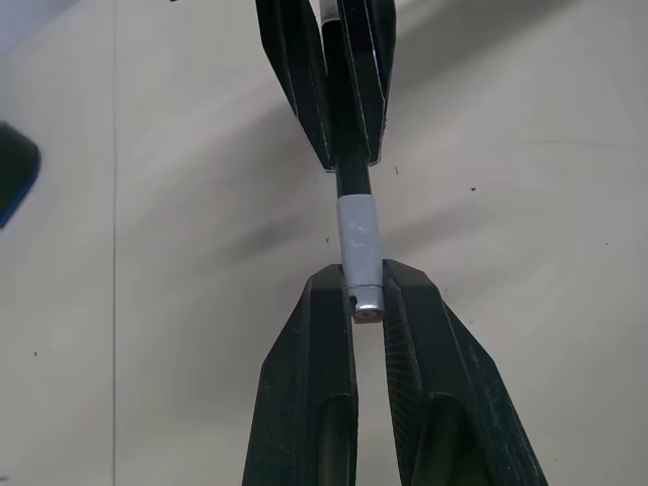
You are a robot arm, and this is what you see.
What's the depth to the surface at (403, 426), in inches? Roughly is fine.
Roughly 3 inches

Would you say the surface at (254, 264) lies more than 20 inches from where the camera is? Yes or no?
No

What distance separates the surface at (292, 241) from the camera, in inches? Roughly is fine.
Roughly 8 inches

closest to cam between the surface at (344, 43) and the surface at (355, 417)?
The surface at (355, 417)

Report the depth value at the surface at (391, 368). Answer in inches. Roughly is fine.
Roughly 3 inches

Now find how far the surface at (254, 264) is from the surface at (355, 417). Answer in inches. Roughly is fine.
Roughly 6 inches

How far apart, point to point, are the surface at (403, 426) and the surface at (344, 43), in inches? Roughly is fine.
Roughly 3 inches

